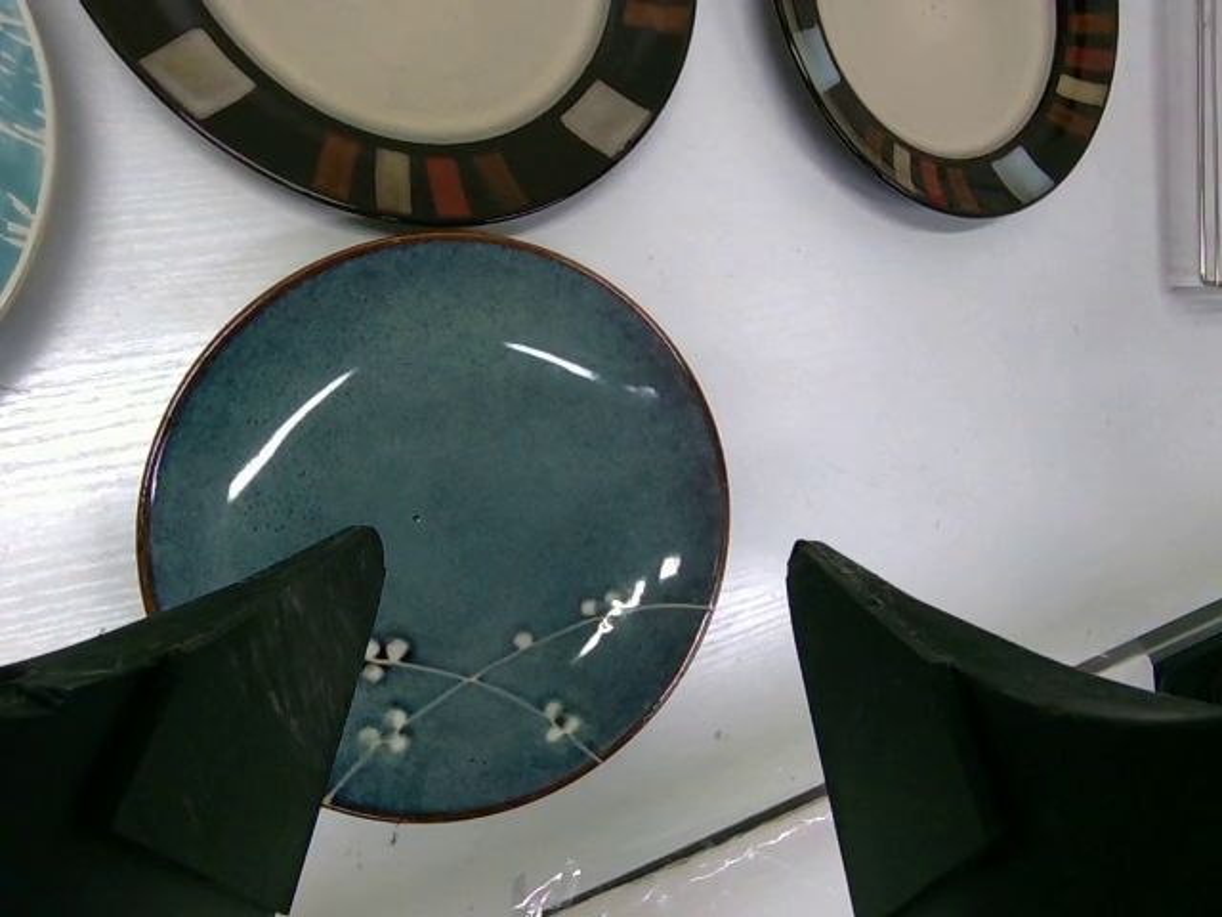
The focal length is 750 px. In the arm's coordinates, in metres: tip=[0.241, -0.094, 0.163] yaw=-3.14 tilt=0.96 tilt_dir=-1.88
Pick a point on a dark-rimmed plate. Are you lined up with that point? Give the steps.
Dark-rimmed plate: pixel (485, 180)
Where the gripper would land if lowered vertically: (441, 511)
Offset right in the picture: about 0.011 m
Offset up in the picture: about 0.122 m
Picture right, in the arm's axes = (cos(yaw), sin(yaw)) = (cos(-3.14), sin(-3.14)) = (-1.000, -0.002)
Picture up, in the arm's axes = (-sin(yaw), cos(yaw)) = (0.002, -1.000)
Move = offset right * picture right + offset up * picture up = 0.011 * (-1.000, -0.002) + 0.122 * (0.002, -1.000) = (-0.011, -0.122) m
New position = tip + move = (0.241, -0.094) + (-0.011, -0.122) = (0.230, -0.216) m
Length of the move = sqrt((-0.011)^2 + (-0.122)^2) = 0.122 m
Lined up (within 0.02 m)? 0.122 >= 0.02, so no
